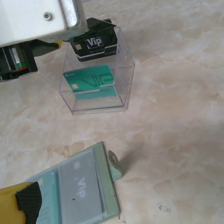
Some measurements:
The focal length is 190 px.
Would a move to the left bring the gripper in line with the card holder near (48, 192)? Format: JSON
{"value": true}

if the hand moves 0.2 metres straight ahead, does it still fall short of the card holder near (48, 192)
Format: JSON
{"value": false}

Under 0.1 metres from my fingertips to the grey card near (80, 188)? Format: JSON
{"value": false}

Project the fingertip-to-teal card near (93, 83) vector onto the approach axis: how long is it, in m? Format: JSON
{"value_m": 0.234}

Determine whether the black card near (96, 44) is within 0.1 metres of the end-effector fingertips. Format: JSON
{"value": false}

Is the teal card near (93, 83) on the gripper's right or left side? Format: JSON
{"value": "left"}

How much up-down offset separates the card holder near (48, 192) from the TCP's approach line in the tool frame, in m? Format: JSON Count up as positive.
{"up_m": -0.138}

